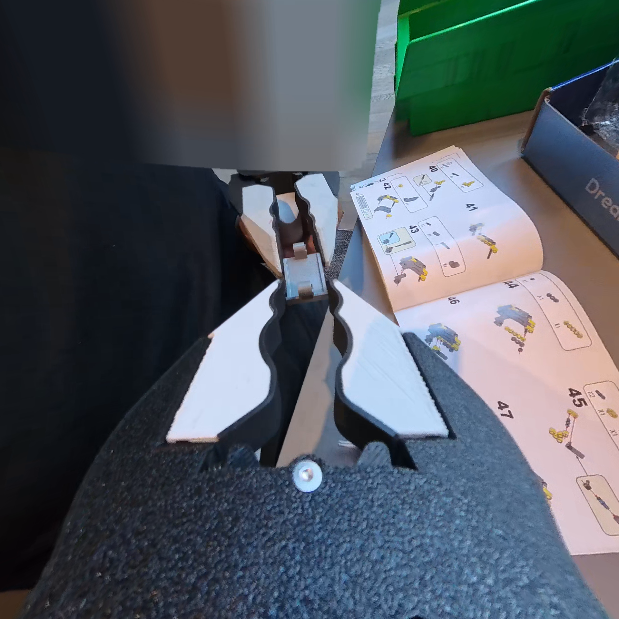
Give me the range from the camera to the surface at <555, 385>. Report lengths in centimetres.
18.5 centimetres
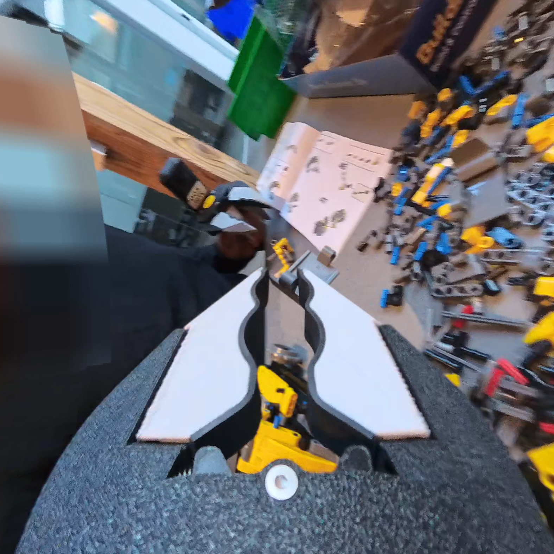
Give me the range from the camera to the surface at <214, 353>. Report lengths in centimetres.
8.4 centimetres
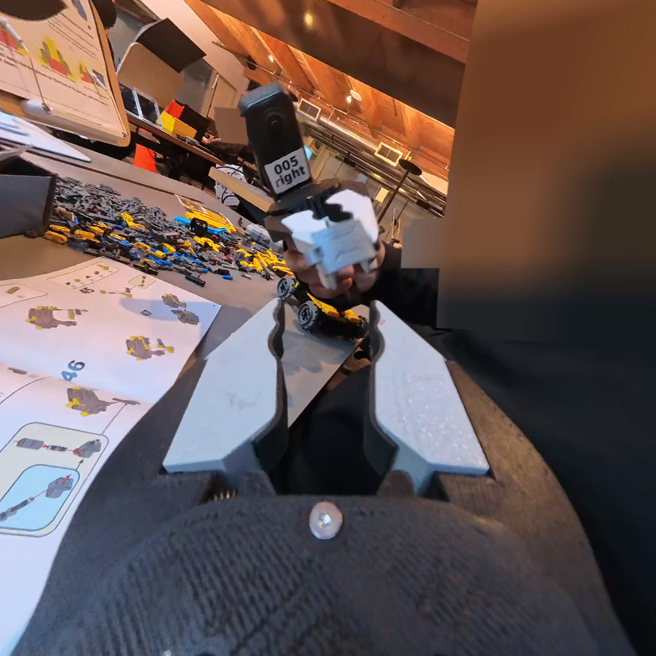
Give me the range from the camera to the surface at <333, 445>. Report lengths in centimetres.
20.8 centimetres
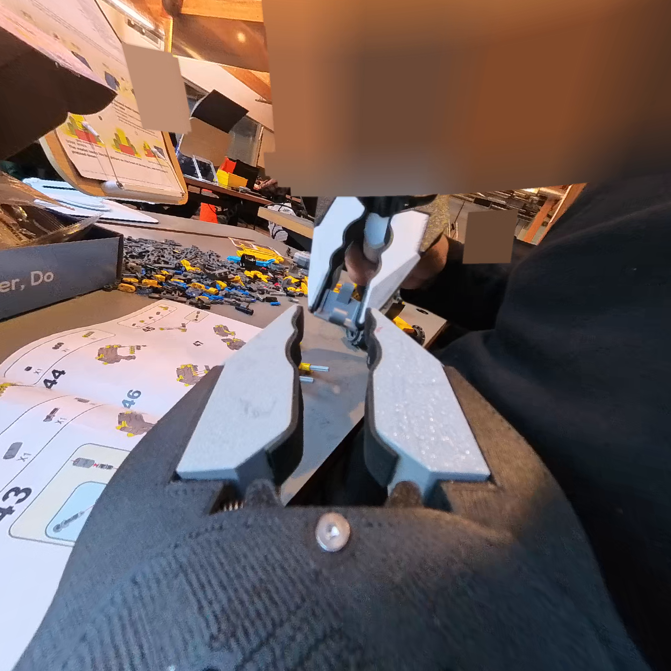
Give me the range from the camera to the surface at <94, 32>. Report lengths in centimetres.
49.9 centimetres
